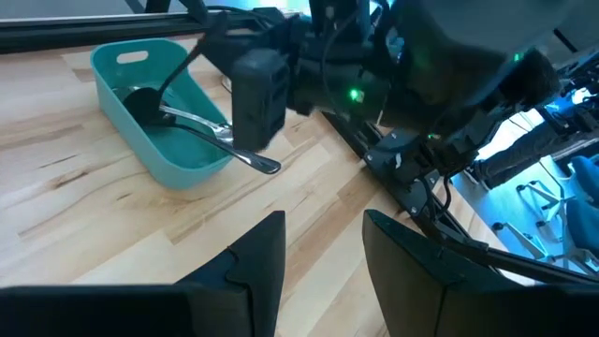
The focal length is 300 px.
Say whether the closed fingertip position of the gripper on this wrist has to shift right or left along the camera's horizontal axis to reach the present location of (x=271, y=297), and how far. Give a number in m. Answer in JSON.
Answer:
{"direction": "left", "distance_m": 0.018}

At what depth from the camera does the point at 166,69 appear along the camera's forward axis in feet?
1.152

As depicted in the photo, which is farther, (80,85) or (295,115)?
(295,115)

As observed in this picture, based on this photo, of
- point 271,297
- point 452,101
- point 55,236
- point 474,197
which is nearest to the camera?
point 271,297

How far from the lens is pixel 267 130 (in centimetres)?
17.6

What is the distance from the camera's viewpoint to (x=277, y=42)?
21.2 centimetres

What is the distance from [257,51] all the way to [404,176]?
0.367m

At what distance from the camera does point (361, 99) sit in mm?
209

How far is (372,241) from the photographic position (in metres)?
0.095

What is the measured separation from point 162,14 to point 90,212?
29.3 cm

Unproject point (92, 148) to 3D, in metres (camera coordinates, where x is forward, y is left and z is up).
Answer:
(0.290, 0.202, 0.022)

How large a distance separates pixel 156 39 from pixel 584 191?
349.6 centimetres

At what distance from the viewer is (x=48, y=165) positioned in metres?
0.263

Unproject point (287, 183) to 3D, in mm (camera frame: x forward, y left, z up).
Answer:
(397, 18, -16)

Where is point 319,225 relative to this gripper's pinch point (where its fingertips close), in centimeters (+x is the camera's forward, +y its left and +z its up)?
(28.1, -1.3, -5.0)

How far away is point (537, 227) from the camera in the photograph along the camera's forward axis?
2.684 meters

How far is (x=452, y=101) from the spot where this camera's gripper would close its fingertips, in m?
0.110

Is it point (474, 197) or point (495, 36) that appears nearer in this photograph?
point (495, 36)

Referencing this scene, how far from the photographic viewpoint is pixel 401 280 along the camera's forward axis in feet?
0.250

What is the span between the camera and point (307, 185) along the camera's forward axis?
414 millimetres

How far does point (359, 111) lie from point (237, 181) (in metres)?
0.193

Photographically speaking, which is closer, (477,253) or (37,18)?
(37,18)

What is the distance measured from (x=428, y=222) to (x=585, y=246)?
7.077ft

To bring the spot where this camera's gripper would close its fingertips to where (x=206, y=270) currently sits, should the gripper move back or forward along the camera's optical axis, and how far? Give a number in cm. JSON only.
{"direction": "back", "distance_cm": 4.6}

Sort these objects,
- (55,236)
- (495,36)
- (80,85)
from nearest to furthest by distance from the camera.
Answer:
(495,36), (55,236), (80,85)

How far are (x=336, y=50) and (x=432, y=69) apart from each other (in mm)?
70

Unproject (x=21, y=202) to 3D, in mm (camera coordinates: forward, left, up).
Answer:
(241, 225, -25)
